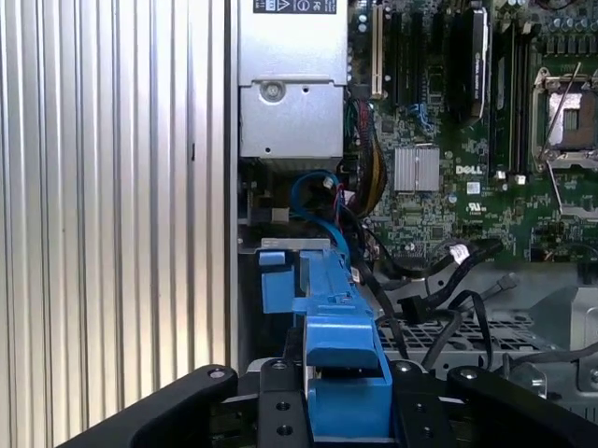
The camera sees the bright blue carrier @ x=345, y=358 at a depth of 101 mm.
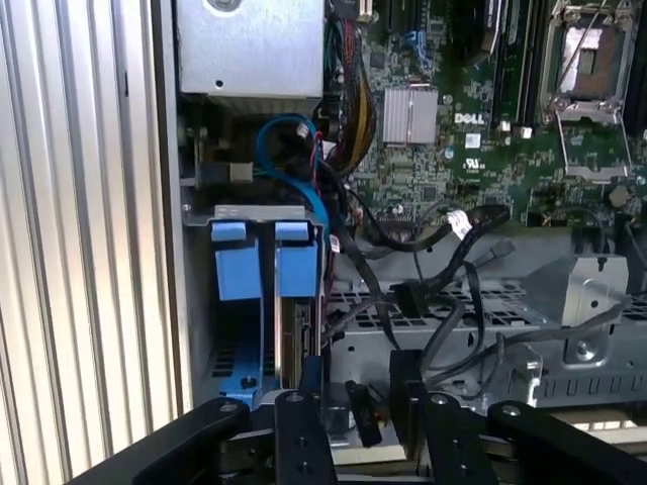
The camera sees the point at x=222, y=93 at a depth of 175 mm.
